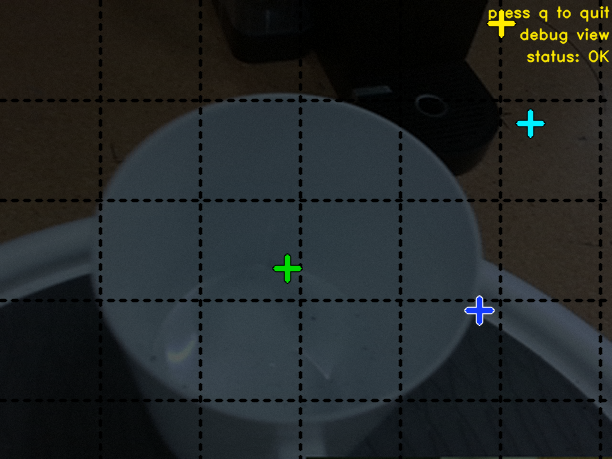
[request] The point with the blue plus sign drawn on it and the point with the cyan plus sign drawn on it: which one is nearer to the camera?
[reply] I'd say the point with the blue plus sign drawn on it.
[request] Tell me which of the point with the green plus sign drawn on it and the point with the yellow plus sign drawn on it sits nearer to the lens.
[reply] It looks like the point with the green plus sign drawn on it is nearer.
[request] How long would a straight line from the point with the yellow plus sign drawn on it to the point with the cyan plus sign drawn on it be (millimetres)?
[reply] I'd say 157 mm.
